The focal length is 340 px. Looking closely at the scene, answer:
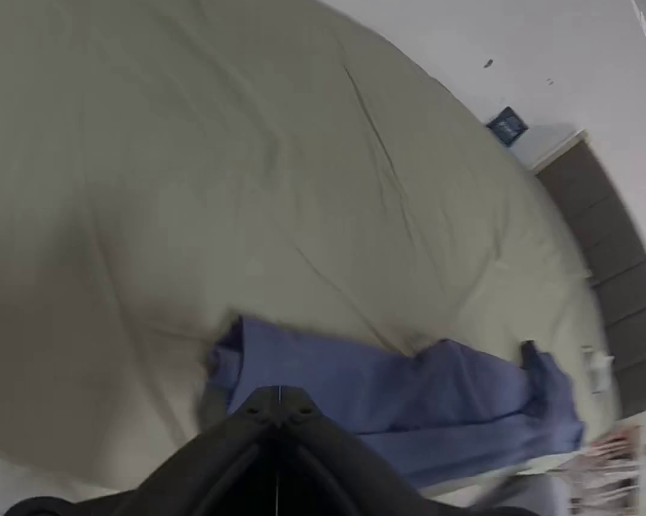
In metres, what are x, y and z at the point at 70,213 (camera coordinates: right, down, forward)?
(-0.151, -0.026, 0.166)

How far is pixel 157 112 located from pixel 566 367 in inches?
35.23

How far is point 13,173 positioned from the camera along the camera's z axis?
0.487 feet

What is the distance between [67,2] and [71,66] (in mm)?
130

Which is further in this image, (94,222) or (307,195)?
(307,195)

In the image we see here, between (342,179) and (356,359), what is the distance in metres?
0.19

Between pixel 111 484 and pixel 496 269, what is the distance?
569mm

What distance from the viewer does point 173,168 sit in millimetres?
228

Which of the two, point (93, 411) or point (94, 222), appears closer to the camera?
point (93, 411)

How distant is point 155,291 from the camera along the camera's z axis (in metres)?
0.18

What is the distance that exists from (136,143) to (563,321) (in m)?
0.95

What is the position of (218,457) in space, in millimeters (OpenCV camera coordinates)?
(-23, 47, 69)

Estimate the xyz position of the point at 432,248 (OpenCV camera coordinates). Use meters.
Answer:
(0.136, -0.011, 0.408)

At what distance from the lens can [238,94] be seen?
1.028ft

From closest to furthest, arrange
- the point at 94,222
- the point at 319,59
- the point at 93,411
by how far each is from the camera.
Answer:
the point at 93,411 → the point at 94,222 → the point at 319,59

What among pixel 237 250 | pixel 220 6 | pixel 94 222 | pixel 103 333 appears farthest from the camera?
pixel 220 6

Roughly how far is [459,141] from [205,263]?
2.330 ft

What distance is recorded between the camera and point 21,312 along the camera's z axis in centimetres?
12.6

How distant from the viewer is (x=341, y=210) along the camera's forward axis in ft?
1.07

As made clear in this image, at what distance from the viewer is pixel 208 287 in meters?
0.21

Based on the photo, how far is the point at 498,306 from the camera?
478 millimetres

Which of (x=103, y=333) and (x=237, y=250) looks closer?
(x=103, y=333)

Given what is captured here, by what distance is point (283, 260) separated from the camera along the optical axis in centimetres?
25.5
